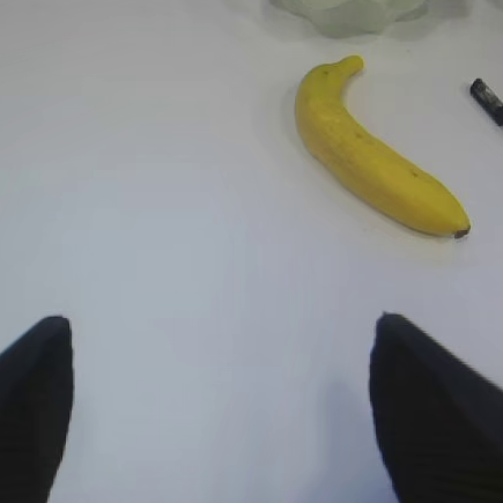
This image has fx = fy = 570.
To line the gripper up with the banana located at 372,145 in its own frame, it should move 11.4 cm right and 3.2 cm down.
